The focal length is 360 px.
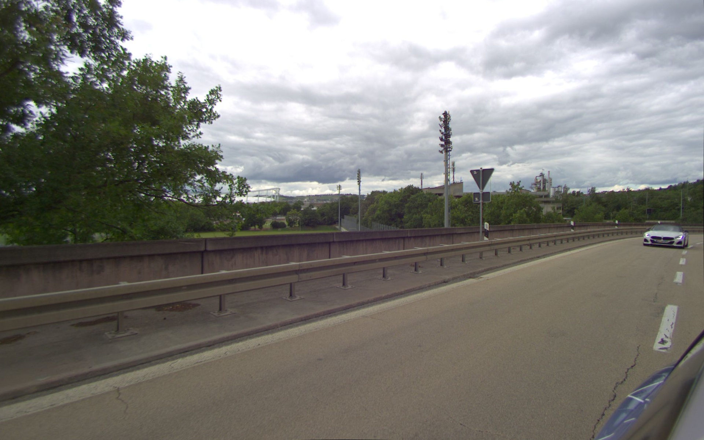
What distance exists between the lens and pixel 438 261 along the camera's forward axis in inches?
436

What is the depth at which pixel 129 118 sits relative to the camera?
23.2ft

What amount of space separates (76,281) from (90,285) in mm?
170

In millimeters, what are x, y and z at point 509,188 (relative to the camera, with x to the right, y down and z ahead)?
(20439, -3344, 45996)

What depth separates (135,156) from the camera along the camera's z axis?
7.14m

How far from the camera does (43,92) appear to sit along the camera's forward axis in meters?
4.62

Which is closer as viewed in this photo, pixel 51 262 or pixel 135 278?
pixel 51 262

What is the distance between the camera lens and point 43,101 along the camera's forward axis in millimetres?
4770

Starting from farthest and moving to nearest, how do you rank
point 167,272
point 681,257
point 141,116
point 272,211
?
1. point 681,257
2. point 272,211
3. point 141,116
4. point 167,272

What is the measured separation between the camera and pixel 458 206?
50206 mm

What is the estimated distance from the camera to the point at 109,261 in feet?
17.1

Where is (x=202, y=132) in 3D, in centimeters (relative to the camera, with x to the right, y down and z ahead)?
(-337, -186, 849)

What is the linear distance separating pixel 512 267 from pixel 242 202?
310 inches

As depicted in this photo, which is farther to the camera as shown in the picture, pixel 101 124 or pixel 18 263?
pixel 101 124

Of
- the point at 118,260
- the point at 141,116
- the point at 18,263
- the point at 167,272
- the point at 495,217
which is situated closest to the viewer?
the point at 18,263

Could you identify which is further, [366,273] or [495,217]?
[495,217]

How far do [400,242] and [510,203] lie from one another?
128 feet

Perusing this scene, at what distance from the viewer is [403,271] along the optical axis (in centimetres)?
920

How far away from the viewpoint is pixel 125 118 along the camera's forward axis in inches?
249

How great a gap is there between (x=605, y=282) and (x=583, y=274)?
1214 millimetres

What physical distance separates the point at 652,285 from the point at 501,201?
40.3 m

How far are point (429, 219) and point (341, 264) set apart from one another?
50423mm

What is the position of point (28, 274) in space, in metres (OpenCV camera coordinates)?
(-4.03, 0.71, 4.60)
